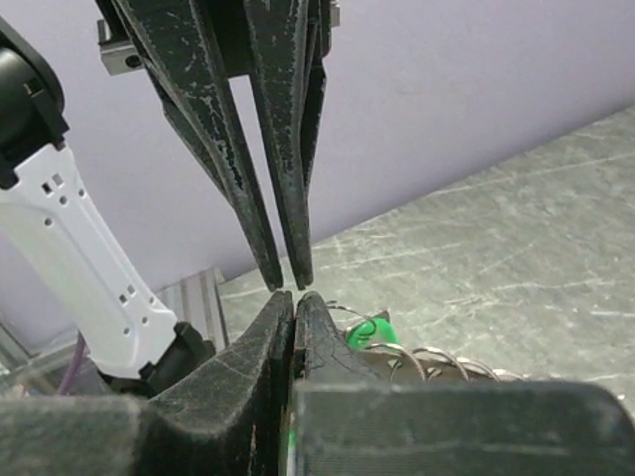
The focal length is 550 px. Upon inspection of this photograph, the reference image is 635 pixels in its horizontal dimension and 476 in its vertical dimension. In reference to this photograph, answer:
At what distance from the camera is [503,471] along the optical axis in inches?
1.55

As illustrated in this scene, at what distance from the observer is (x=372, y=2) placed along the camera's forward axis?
0.688 m

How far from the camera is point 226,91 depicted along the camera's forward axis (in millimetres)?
139

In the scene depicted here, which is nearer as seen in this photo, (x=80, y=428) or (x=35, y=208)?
(x=80, y=428)

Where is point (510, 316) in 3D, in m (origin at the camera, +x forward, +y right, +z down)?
(0.578, 0.203, 0.083)

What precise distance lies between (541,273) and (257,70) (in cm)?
55.2

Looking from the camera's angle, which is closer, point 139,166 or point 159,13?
point 159,13

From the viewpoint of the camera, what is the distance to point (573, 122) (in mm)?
855

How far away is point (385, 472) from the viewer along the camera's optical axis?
0.040 m

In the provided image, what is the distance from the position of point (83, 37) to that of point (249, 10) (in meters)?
0.580

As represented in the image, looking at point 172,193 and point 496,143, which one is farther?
point 496,143

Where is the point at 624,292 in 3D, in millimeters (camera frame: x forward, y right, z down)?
(556, 312, 56)

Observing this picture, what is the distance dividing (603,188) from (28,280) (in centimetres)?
76.2

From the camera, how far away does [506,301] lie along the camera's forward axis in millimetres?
596

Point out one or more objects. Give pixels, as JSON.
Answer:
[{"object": "green key", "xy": [374, 329]}]

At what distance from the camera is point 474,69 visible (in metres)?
0.768

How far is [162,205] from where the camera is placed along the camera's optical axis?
752 mm

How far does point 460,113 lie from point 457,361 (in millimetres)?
396
